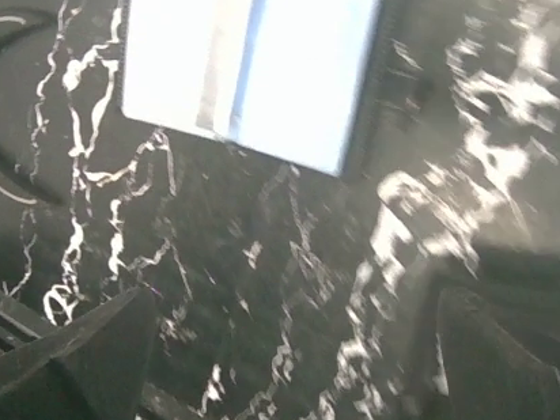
Camera distance of the point at 220,199? Answer: 0.354m.
Is the point at 479,166 located more distant from the camera compared to the point at 314,407? Answer: No.
Range to the point at 403,52? Answer: 0.289m.
Depth to the point at 509,161, please. Answer: 0.281m.
what is distance between the point at 403,52 and the point at 420,56 Answer: 0.009m.
What's the spatial distance between the point at 479,166 and the point at 549,184? Answer: 0.034m.
